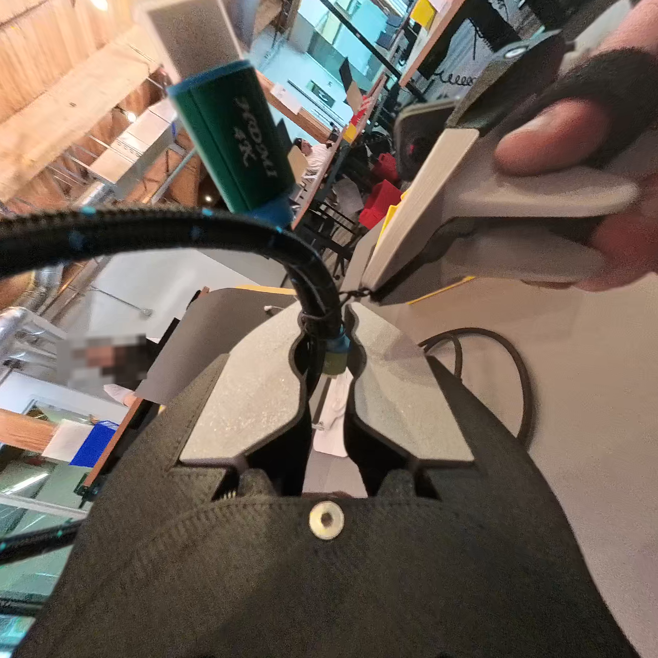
In terms of depth, which comes first from the camera: the green plug near column 231, row 142 or pixel column 651, row 322?
A) pixel column 651, row 322
B) the green plug near column 231, row 142
B
Estimate the distance that separates the green plug near column 231, row 142 and pixel column 647, row 574.
A) 105 mm
B) 181 mm
C) 312 mm
C
What's the camera's distance to pixel column 340, row 233?
A) 4760 mm
B) 2908 mm
A
